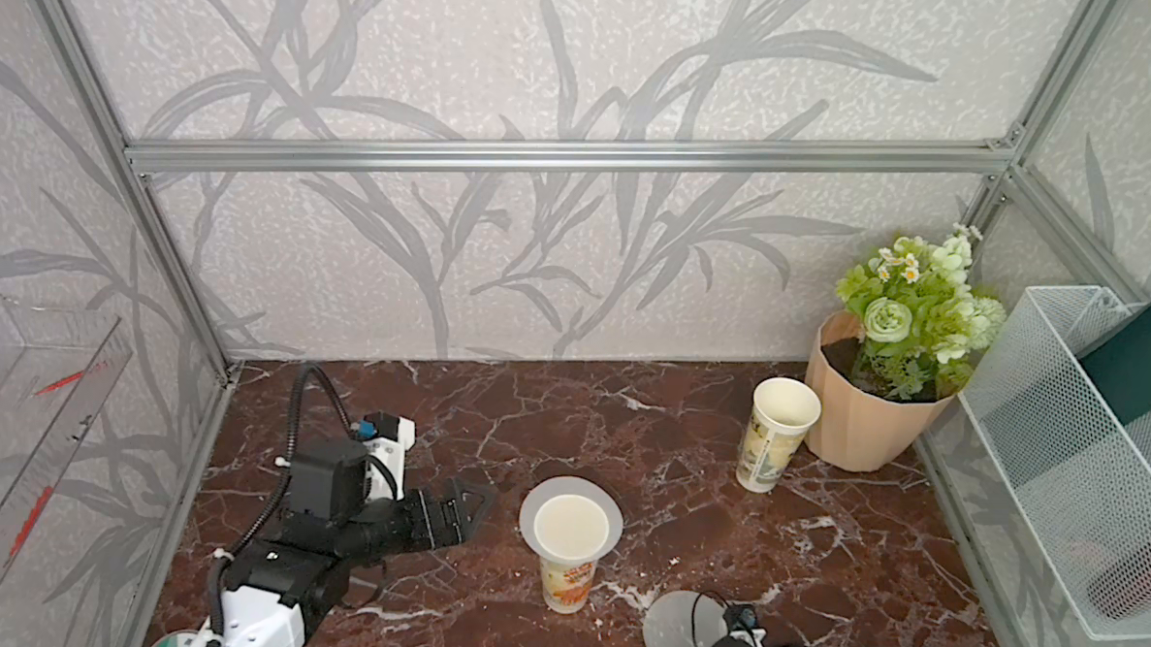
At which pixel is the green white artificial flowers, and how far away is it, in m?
(923, 320), 0.879 m
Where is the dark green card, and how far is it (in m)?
(1143, 362), 0.735 m
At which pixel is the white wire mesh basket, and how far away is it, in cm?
(1138, 488), 64.5 cm
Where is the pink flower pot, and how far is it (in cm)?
(850, 425), 99.3 cm
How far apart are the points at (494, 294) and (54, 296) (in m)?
0.601
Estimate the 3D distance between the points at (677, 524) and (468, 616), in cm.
32.5
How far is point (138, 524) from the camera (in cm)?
103.5
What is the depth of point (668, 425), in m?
1.158
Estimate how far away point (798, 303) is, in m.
1.188
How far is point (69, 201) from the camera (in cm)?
88.2
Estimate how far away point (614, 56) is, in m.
0.888
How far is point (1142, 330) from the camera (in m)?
0.739
